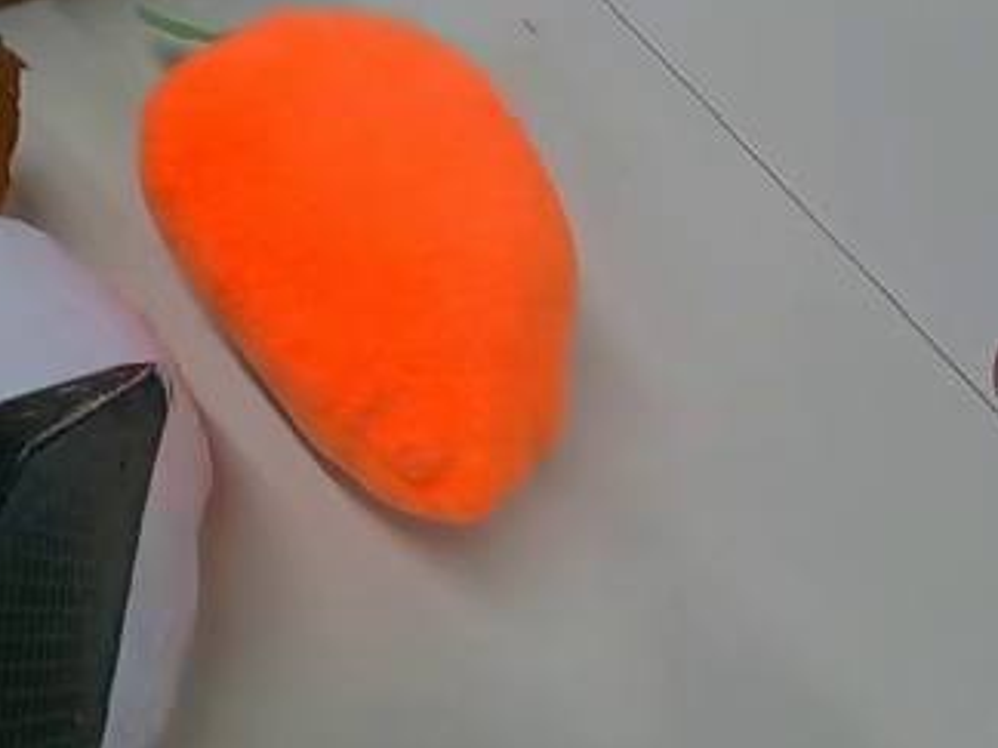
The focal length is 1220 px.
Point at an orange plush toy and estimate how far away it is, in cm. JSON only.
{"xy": [343, 186], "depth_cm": 19.5}
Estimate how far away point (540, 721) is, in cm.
20.2
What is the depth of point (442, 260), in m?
0.19
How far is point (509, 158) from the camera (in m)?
0.21
